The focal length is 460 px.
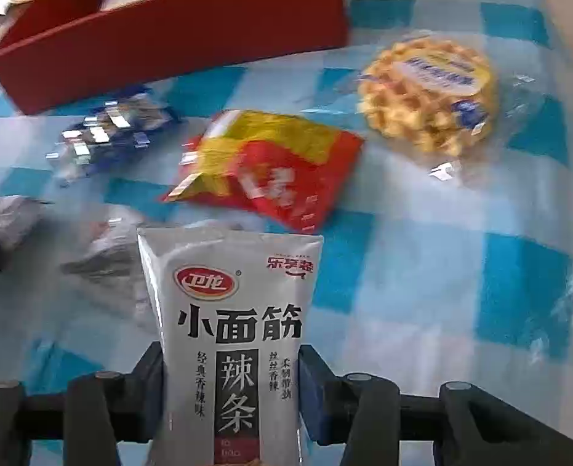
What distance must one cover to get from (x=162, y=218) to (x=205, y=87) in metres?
0.11

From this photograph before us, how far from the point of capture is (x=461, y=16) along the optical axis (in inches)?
12.18

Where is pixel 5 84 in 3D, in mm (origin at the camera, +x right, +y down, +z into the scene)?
(-229, -127, 316)

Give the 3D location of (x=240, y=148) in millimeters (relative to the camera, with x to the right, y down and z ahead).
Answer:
(-24, -45, 240)

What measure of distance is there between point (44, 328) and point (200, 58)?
8.47 inches

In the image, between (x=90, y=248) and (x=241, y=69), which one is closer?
(x=90, y=248)

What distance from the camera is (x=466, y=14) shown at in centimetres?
31.0

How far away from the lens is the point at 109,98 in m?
0.33

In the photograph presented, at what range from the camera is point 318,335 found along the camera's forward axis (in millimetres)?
201

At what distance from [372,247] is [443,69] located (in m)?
0.11

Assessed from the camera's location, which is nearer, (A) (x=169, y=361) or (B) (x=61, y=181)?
(A) (x=169, y=361)

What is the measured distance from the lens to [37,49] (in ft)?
0.96

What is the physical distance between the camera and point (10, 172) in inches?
12.20

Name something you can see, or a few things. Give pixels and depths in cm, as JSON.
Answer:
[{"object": "white spicy-strip packet", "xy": [231, 343], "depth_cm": 11.5}]

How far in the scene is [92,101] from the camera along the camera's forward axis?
335 mm

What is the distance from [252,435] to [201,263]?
47mm

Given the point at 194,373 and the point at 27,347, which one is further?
the point at 27,347

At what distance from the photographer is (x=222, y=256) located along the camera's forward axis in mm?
119
